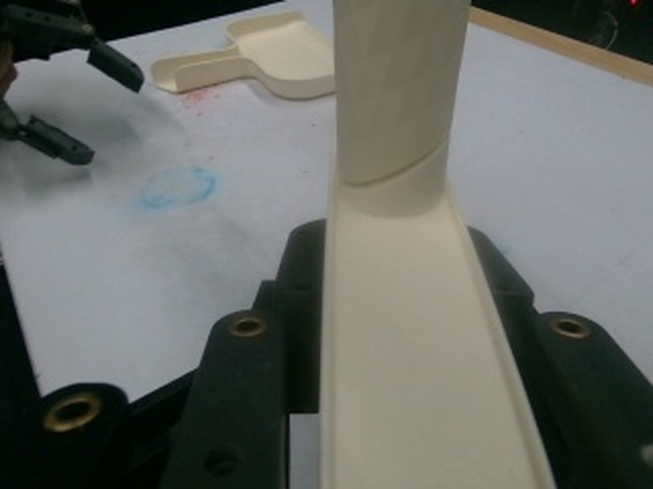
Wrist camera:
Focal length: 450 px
Q1. How far is the spot at pixel x=101, y=147 from me, looking through this camera?
A1. About 34.1 centimeters from the camera.

Q2. What's the additional depth of the spot at pixel x=145, y=88 compared with the spot at pixel x=327, y=412?
A2. About 34.2 centimeters.

Q3. The spot at pixel x=221, y=286 and the spot at pixel x=101, y=147: distance?
A3. Around 18.1 centimeters.

Q4. For my depth test, please say which of the spot at pixel x=113, y=172 and the spot at pixel x=311, y=373 is the farther object.
A4. That's the spot at pixel x=113, y=172.

Q5. For the spot at pixel x=17, y=129 and the spot at pixel x=221, y=286, whose distance to the camera is larger?
A5. It's the spot at pixel x=17, y=129.

Q6. dist the spot at pixel x=327, y=412 to the spot at pixel x=113, y=172?
A6. Around 30.3 centimeters, point to point.

